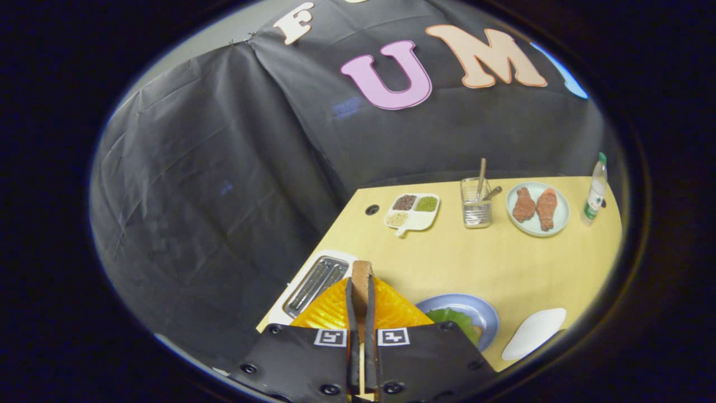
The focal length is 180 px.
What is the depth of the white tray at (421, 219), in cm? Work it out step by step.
Real span: about 15.5 cm
Opposite edges: (385, 214), (436, 214)
Apparent span = 436 - 385 = 51 px
Distance = focal length * real span / apparent span = 180 * 15.5 / 51 = 54.7 cm
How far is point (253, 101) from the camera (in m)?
0.538
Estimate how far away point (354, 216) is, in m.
0.667
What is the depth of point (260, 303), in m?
0.631
